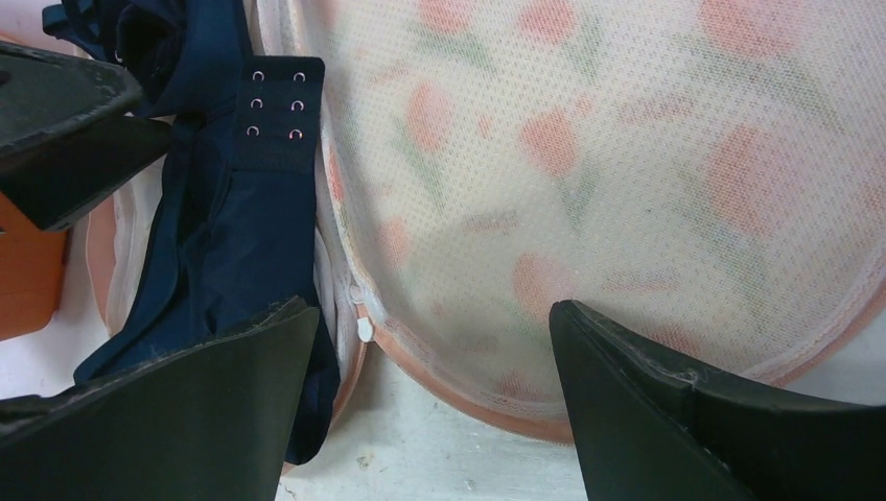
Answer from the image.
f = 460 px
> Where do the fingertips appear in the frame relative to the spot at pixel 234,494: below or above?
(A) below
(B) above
B
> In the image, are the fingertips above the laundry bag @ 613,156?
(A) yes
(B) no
B
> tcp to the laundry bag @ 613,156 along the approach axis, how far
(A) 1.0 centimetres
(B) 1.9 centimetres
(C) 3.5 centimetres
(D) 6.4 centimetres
C
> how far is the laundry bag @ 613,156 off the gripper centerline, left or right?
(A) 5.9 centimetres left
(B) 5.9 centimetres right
B
